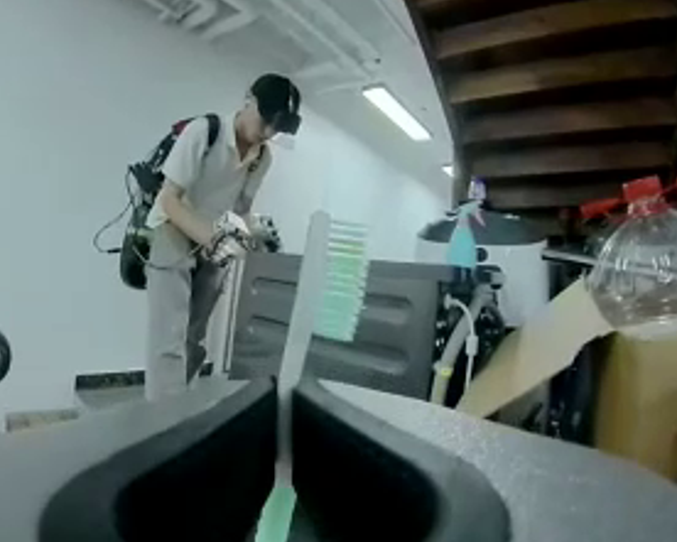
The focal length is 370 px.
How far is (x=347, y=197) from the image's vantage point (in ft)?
10.342

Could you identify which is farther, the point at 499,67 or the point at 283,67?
the point at 283,67

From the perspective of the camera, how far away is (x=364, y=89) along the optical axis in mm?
2512

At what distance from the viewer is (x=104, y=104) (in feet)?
5.010

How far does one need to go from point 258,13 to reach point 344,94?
142.7 cm

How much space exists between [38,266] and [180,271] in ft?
2.860

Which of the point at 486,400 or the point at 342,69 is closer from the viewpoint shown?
the point at 486,400

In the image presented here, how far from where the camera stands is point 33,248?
1375 millimetres

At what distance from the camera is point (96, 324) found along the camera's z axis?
1.660 metres

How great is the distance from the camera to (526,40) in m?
1.377

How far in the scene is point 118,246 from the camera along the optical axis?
5.610 feet

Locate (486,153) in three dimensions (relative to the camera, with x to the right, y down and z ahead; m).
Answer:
(0.878, -0.658, 2.042)

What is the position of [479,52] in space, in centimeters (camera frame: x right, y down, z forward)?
(68.9, -98.6, 151.2)

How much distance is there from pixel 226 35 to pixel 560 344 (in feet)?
8.119

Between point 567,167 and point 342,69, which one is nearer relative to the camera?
point 567,167

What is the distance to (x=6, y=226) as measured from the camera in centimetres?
126.3

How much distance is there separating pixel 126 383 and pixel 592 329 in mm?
2065
